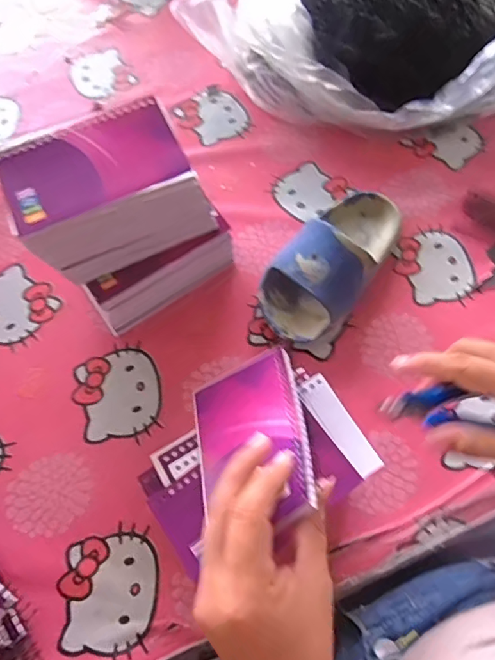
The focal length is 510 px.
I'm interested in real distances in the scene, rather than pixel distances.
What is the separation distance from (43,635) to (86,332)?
0.780ft

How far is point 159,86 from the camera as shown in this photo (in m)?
0.609

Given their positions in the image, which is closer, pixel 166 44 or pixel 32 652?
pixel 32 652

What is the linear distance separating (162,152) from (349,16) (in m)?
0.292

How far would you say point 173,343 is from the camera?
47.5 centimetres

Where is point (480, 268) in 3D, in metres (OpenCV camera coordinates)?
(0.227, -0.060, 0.489)

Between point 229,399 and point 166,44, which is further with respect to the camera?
point 166,44

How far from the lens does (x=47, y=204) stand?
1.204 feet

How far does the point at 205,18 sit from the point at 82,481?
49.6 centimetres

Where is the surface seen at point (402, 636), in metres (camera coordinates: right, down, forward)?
(0.103, 0.202, 0.344)

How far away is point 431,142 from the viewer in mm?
551

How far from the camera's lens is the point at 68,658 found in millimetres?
381

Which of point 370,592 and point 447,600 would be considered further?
point 370,592

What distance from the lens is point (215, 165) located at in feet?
1.811

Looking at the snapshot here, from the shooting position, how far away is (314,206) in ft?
1.723

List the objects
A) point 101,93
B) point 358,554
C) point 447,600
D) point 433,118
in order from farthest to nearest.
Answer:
point 101,93 > point 433,118 > point 358,554 > point 447,600

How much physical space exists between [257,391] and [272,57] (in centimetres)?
37.6

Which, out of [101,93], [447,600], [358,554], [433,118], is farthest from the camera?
[101,93]

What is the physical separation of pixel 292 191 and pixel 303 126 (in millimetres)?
83

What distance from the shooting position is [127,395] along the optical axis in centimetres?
45.7

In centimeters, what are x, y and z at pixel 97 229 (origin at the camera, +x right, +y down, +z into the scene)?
(-10.9, -7.3, 37.5)

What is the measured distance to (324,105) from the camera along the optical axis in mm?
520

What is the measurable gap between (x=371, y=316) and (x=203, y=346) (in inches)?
6.24
